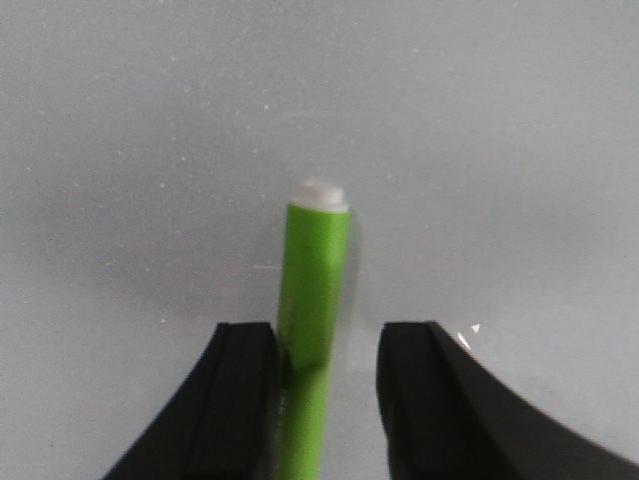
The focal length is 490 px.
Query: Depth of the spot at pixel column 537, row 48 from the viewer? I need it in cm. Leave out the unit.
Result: 12.0
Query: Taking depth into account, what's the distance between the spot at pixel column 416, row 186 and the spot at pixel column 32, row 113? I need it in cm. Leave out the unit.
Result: 10.3
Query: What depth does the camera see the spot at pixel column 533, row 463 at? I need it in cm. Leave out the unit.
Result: 6.6
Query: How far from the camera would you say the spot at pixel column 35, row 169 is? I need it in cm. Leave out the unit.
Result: 13.3
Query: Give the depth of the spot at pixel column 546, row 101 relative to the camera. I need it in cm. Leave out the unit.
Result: 12.2
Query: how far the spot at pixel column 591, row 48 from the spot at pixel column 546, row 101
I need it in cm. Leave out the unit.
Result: 1.6
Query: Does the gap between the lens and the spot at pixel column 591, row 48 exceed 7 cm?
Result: Yes.
